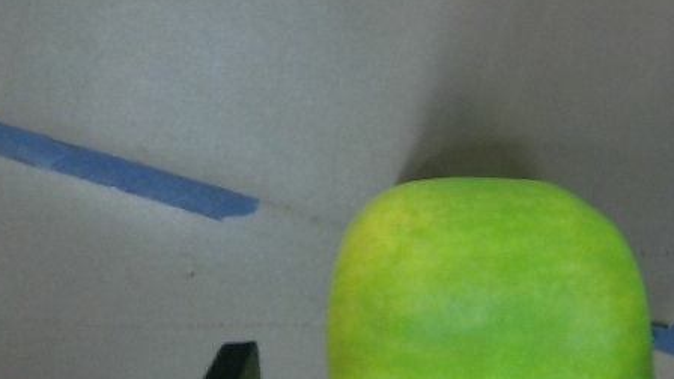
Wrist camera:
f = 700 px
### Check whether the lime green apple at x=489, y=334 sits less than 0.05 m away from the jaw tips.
yes

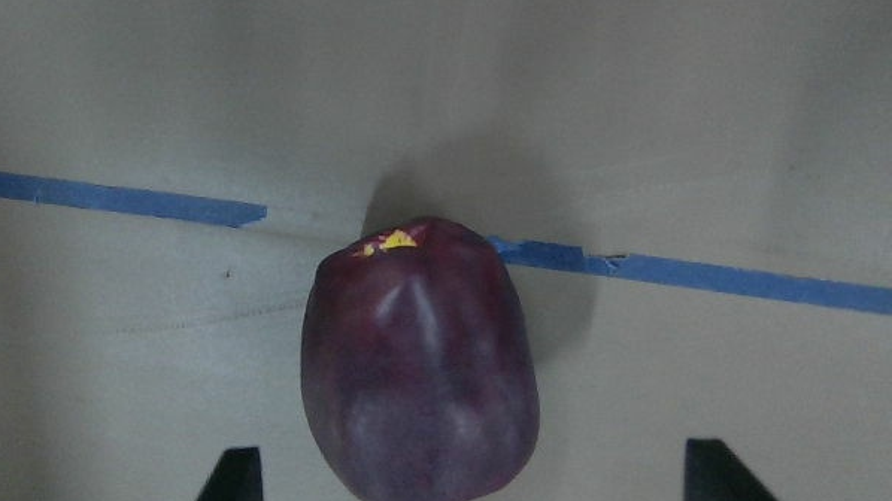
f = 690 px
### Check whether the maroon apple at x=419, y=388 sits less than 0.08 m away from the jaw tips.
yes

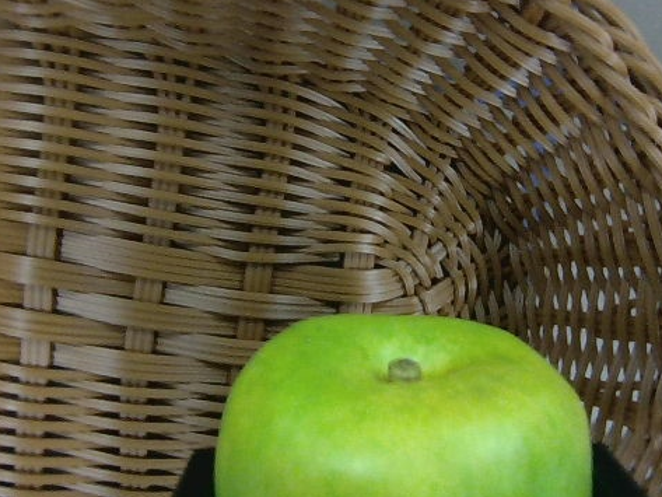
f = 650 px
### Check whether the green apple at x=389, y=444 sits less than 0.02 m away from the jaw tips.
no

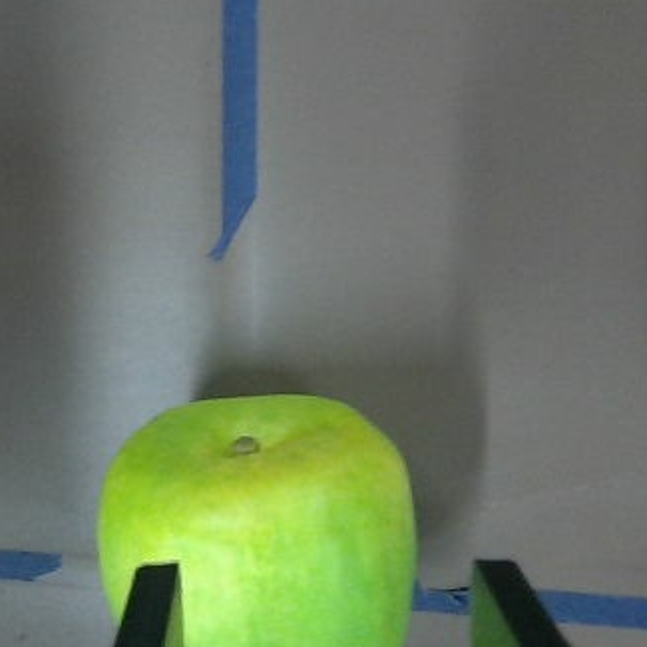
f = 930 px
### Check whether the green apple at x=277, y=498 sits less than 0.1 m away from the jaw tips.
yes

